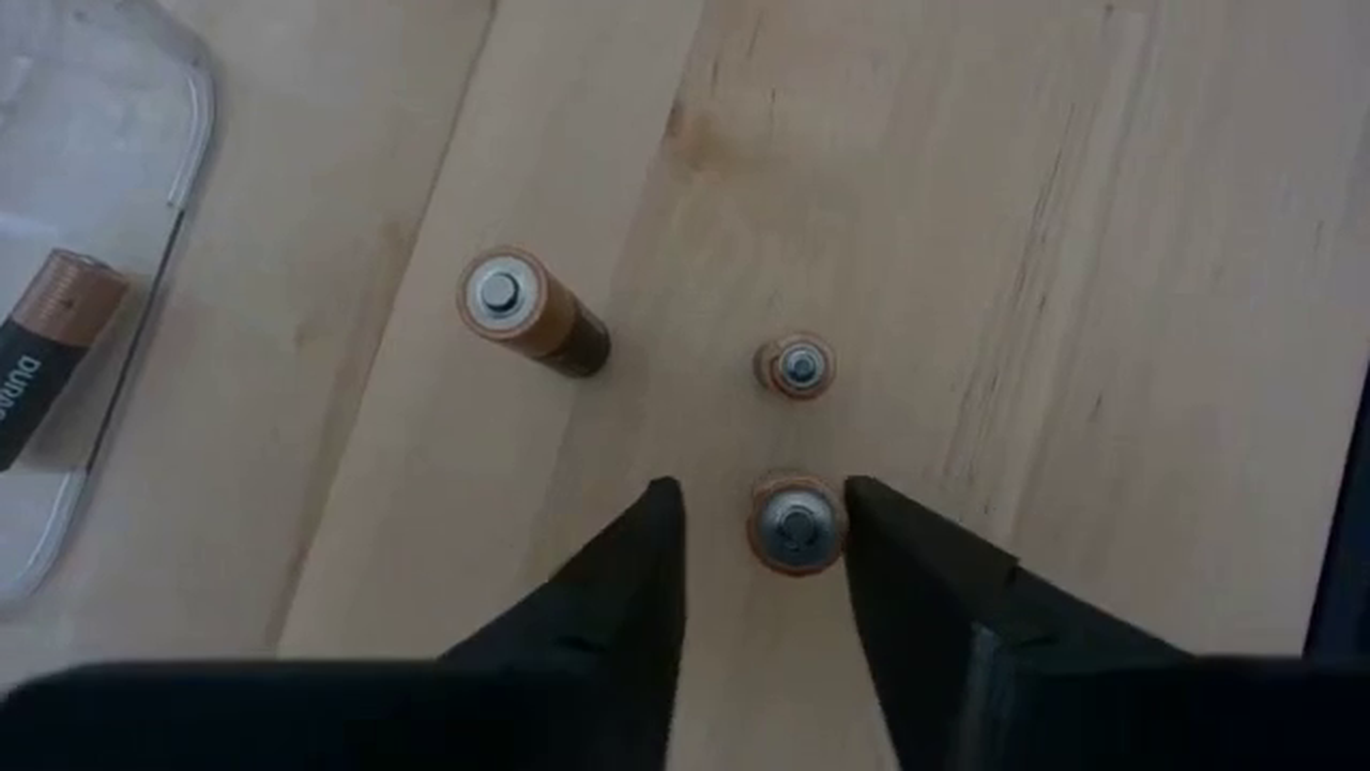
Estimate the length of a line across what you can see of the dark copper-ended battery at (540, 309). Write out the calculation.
Physical size ≈ 1.2 cm
Edge pixels: (506, 344), (563, 287)
Size in the image = √((563 - 506)² + (344 - 287)²) = 81 px
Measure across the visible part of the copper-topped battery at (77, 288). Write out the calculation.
Physical size ≈ 1.9 cm
Edge pixels: (47, 339), (94, 260)
Size in the image = √((94 - 47)² + (339 - 260)²) = 92 px
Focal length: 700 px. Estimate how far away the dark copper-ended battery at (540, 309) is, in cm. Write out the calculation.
Depth = focal length · physical size / size in the image = 700 · 1.2 / 81 = 10.4 cm
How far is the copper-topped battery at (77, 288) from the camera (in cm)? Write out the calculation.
Depth = focal length · physical size / size in the image = 700 · 1.9 / 92 = 14.5 cm
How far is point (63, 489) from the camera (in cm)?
15.4
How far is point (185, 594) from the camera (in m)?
0.150
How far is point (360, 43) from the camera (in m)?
0.159
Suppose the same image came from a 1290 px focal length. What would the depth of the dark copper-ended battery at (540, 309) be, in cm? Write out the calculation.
Depth = focal length · physical size / size in the image = 1290 · 1.2 / 81 = 19.1 cm
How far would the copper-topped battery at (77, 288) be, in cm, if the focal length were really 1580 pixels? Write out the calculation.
Depth = focal length · physical size / size in the image = 1580 · 1.9 / 92 = 32.6 cm
